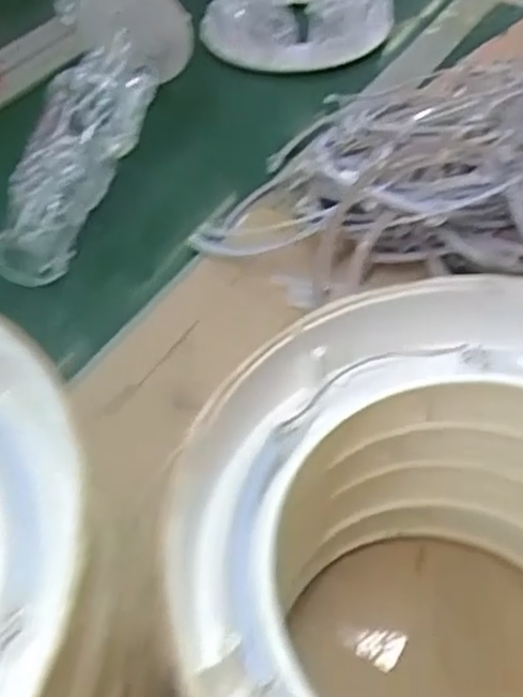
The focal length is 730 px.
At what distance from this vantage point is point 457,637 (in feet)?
1.164

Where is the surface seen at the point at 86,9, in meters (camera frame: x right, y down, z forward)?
(-0.165, -0.318, 0.687)

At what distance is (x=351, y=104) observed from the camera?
26.52 inches

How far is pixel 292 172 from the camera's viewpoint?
0.587 metres

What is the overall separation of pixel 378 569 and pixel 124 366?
0.203 metres

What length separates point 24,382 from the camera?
0.233m

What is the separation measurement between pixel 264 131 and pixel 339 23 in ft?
0.411

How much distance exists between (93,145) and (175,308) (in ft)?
0.512

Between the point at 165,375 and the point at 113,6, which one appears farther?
the point at 113,6

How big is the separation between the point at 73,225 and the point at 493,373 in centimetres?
36.6

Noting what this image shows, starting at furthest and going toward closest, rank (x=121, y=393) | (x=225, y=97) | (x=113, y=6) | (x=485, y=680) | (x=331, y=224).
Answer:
(x=225, y=97), (x=113, y=6), (x=331, y=224), (x=121, y=393), (x=485, y=680)

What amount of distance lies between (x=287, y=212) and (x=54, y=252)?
182mm

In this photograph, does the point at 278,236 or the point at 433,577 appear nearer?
the point at 433,577

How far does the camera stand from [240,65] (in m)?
0.758

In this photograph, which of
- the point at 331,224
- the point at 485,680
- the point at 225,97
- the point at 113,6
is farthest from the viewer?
the point at 225,97

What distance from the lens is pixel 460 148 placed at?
1.677 feet

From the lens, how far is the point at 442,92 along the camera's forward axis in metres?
0.630

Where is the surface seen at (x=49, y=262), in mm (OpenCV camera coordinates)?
(-155, -62, 526)

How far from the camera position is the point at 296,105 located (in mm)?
740

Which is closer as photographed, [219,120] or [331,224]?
[331,224]

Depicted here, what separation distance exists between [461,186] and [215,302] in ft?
0.601

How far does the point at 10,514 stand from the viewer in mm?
208

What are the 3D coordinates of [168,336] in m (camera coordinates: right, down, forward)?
(-0.063, -0.008, 0.488)
